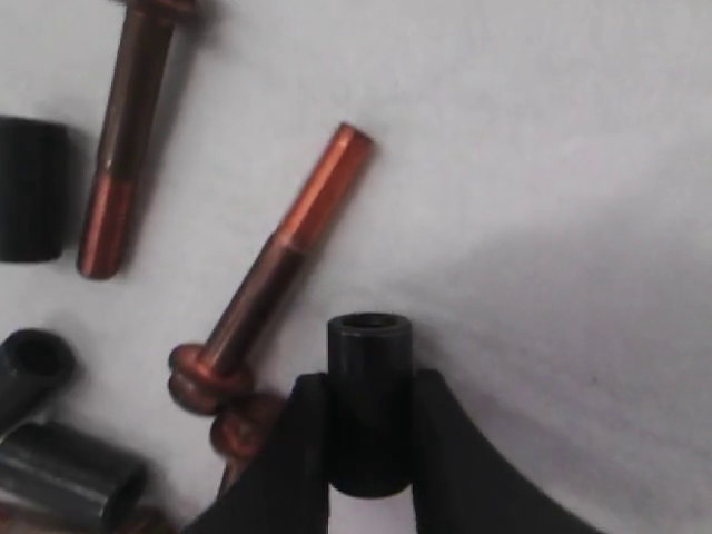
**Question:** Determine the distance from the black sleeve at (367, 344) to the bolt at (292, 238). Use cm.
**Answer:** Approx. 2.9cm.

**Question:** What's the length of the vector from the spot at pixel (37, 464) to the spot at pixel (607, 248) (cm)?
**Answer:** Approx. 13.8cm.

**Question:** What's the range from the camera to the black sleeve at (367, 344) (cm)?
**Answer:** Approx. 10.3cm.

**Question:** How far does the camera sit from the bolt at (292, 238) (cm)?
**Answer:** Approx. 11.6cm.

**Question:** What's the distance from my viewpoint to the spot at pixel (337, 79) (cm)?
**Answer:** Approx. 11.8cm.

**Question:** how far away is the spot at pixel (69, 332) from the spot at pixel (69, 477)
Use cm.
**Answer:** Approx. 3.6cm.

